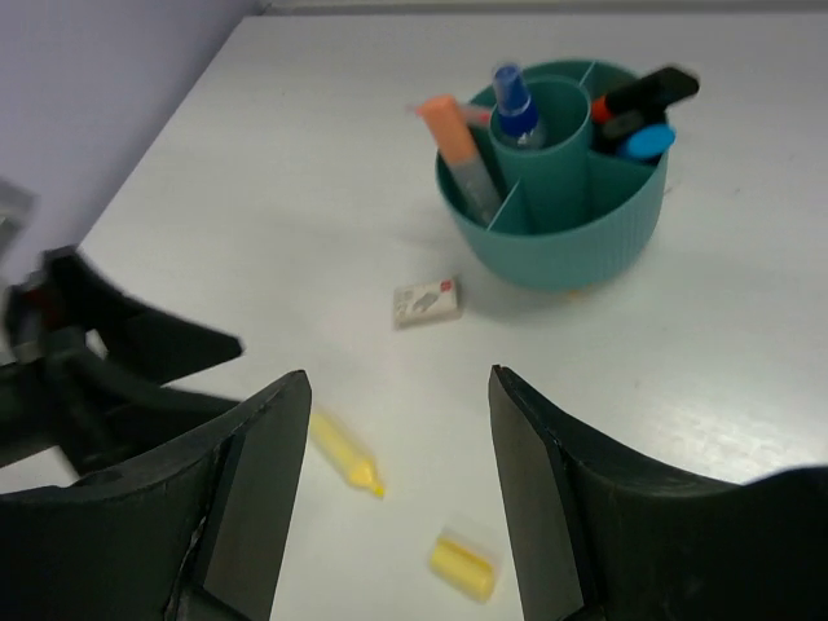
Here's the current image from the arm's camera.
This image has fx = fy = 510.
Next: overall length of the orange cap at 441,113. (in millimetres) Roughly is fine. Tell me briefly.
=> It's 44 millimeters long.
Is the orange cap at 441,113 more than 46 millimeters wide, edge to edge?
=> No.
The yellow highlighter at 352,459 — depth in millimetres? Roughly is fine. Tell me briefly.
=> I'd estimate 377 millimeters.
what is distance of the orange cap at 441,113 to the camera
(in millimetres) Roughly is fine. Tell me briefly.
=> Depth: 315 millimeters.
